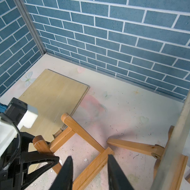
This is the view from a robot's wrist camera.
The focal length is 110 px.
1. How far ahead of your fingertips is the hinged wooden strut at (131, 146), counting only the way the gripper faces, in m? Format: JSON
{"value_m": 0.16}
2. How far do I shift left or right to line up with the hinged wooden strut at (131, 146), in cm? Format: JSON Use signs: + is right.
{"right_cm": 12}
